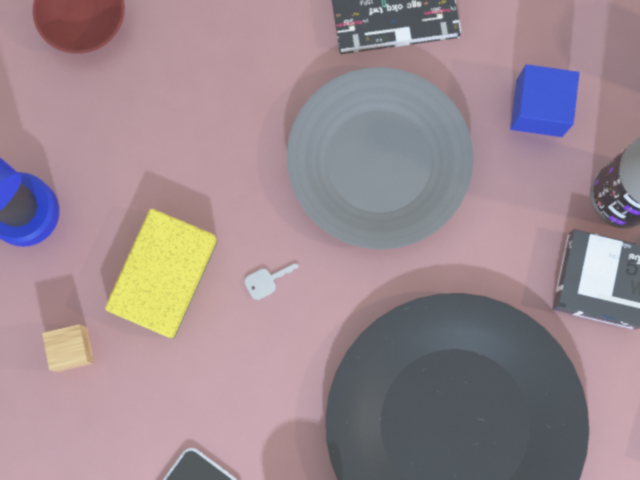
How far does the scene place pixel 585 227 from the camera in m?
1.14

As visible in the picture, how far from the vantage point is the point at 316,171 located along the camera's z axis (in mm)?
1136

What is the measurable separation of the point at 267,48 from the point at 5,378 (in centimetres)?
42.3

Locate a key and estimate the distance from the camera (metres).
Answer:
(265, 282), 1.124 metres

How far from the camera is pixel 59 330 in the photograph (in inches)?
42.64

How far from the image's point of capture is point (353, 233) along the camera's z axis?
1.12m

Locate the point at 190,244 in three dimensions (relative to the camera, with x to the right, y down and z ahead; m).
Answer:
(-0.126, 0.004, 1.104)

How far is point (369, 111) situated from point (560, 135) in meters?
0.20

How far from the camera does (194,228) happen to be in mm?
1107

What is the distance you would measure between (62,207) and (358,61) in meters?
0.34

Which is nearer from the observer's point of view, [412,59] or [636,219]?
[636,219]

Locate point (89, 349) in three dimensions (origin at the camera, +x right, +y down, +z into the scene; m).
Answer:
(-0.225, 0.107, 1.106)

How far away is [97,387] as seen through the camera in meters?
1.11

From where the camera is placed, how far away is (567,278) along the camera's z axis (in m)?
1.10

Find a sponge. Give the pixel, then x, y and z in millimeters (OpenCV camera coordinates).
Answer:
(161,273), at (-154, 33, 1100)

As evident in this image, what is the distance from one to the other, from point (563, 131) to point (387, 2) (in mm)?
222

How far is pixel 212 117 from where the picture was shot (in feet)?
3.79
